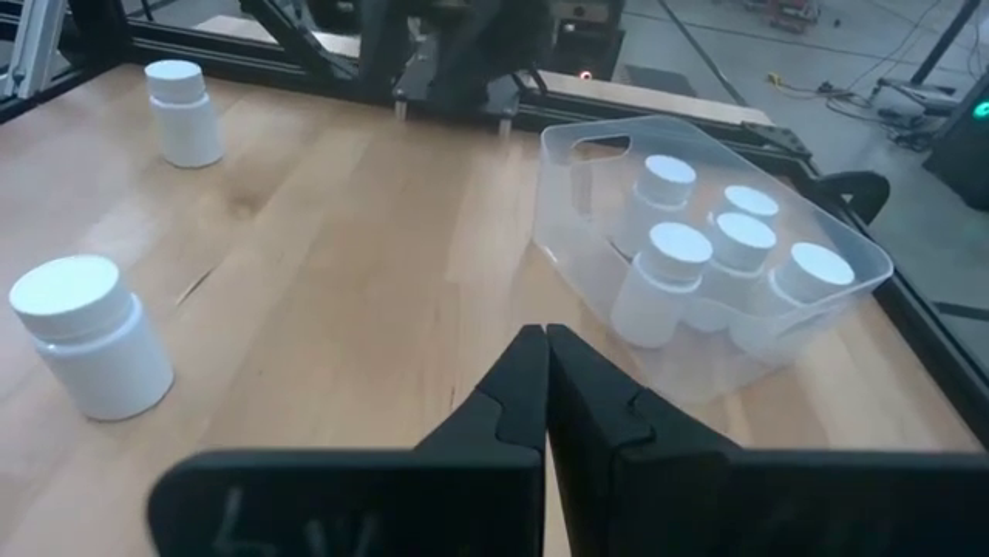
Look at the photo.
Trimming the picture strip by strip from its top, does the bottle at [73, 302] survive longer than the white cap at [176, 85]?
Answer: yes
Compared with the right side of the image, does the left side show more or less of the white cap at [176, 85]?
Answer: more
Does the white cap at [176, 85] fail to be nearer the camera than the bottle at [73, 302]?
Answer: yes
